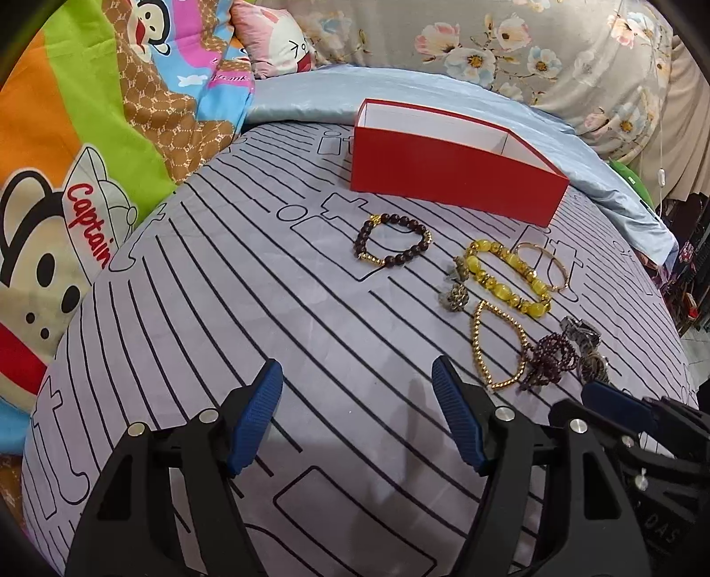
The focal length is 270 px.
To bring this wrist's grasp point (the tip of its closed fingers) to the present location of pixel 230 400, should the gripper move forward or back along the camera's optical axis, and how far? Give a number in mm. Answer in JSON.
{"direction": "back", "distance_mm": 49}

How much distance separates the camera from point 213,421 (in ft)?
0.219

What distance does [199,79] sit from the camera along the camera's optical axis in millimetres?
332

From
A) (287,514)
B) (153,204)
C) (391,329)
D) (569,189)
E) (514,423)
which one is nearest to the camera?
(514,423)

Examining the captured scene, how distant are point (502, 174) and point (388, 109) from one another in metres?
0.211

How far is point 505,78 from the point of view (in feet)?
2.589

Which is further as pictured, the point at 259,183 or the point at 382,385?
the point at 259,183

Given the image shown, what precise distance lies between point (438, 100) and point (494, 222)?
50.6cm

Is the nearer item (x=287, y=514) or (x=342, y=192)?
(x=287, y=514)

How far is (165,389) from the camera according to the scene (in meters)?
0.115

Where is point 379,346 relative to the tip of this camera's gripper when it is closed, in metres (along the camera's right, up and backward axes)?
(0.014, 0.002, -0.019)

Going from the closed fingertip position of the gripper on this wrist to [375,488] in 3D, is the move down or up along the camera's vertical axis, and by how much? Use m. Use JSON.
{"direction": "down", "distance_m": 0.055}

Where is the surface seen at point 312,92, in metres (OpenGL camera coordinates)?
(-0.090, 0.409, -0.458)

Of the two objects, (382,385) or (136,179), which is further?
(136,179)

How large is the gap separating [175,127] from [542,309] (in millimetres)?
512

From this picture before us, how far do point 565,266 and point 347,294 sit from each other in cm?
21.8

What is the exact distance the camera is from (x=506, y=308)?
17.3cm

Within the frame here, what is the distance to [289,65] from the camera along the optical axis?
27.54 inches

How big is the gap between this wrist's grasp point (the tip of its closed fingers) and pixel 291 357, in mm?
35

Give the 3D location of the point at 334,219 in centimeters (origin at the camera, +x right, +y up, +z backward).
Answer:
(-1.7, 5.7, -21.9)

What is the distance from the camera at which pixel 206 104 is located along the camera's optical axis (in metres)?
0.347

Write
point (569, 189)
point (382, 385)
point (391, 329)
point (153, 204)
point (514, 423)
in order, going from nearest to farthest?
point (514, 423) < point (382, 385) < point (391, 329) < point (153, 204) < point (569, 189)

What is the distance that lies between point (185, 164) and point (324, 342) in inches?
14.84

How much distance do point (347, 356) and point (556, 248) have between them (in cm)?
24.6

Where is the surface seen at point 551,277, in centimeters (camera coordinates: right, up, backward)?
(17.6, 1.0, -20.0)

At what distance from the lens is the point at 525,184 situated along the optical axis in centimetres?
21.8

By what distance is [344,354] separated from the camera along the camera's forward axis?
5.66 inches
